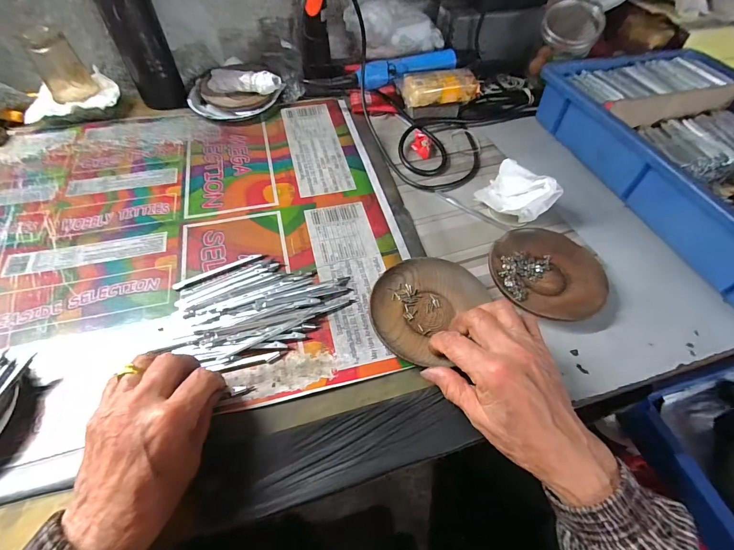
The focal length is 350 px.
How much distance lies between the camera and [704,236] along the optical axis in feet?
1.215

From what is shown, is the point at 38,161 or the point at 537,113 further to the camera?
the point at 537,113

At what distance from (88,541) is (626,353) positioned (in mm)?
428

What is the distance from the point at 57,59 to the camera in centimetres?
47.0

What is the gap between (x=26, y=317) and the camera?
12.99 inches

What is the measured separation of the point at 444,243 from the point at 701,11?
636 mm

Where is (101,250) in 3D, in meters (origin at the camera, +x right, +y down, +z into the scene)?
(-0.286, -0.026, 0.381)

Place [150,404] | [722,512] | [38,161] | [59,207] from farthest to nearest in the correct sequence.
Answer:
[38,161]
[59,207]
[722,512]
[150,404]

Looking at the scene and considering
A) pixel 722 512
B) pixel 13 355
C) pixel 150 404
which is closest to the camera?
pixel 150 404

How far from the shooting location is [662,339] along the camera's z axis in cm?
34.1

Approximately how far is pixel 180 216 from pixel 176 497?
0.980 feet

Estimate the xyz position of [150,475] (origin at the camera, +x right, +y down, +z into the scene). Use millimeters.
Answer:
(-126, 117, 206)

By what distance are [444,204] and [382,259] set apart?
12.0cm

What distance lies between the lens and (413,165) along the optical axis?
485 millimetres

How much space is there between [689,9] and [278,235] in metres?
0.771

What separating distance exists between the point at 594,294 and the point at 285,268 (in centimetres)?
31.5

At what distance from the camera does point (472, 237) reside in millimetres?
409

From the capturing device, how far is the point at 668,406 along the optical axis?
45.2 centimetres

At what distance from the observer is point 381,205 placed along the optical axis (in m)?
0.433

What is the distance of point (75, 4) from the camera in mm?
466

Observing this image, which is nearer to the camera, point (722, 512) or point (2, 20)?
point (722, 512)

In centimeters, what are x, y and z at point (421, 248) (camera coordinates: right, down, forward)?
(6.1, -3.0, 40.0)
